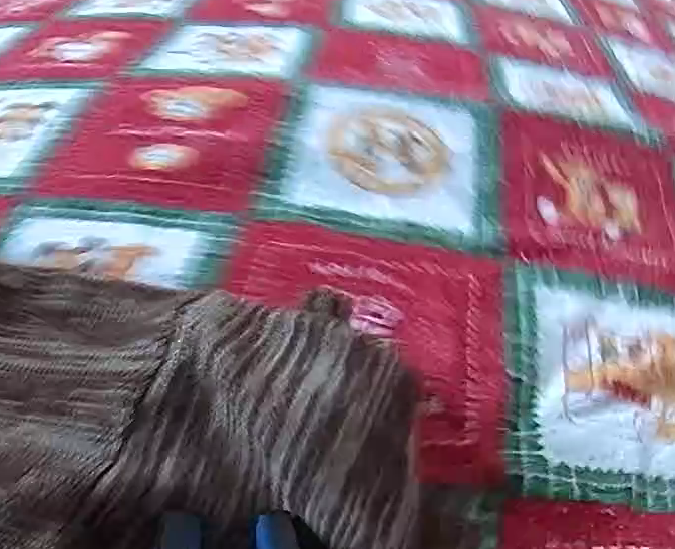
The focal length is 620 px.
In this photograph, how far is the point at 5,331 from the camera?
152mm

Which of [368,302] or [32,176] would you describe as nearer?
[368,302]

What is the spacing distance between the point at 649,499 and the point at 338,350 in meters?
0.098

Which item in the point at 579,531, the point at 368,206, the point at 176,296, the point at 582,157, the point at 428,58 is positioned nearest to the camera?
the point at 579,531

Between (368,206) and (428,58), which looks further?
(428,58)

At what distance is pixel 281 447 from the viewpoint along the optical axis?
4.64 inches

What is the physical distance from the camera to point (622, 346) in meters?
0.188

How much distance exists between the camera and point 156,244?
0.203m

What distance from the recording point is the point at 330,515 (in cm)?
10.9

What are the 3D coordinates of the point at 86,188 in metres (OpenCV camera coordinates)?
(-0.095, -0.036, 0.225)

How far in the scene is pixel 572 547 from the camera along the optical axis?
0.136 m

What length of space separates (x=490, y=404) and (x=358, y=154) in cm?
12.2

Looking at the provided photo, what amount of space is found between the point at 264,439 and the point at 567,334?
0.114 metres

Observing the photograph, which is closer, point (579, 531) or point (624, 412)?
point (579, 531)

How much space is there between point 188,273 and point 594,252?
14.8 centimetres

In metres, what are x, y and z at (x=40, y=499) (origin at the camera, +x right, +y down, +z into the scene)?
(-0.057, 0.043, 0.104)

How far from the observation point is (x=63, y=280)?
172 mm

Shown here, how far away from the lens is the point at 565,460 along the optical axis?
0.509ft

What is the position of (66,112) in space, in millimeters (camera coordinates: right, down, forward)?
(-124, -81, 267)

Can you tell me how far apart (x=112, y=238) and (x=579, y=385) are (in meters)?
0.160

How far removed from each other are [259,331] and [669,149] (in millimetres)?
259

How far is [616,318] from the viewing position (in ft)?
0.647

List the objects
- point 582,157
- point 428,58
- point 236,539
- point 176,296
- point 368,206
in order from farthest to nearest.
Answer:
point 428,58, point 582,157, point 368,206, point 176,296, point 236,539
